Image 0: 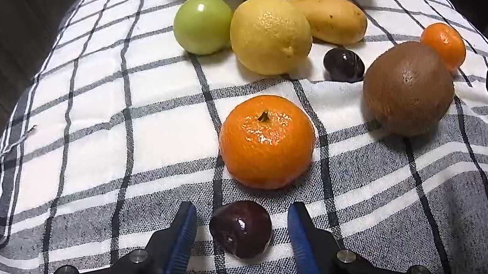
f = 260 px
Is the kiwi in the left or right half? Right.
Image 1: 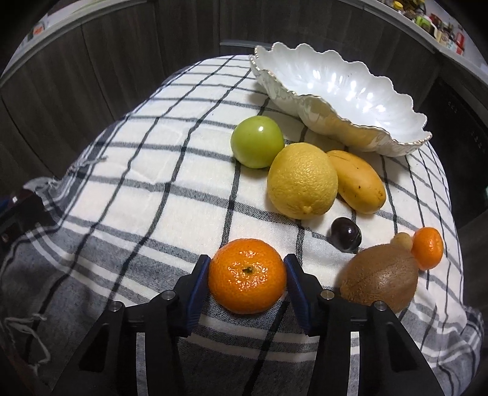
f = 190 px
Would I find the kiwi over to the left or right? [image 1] Right.
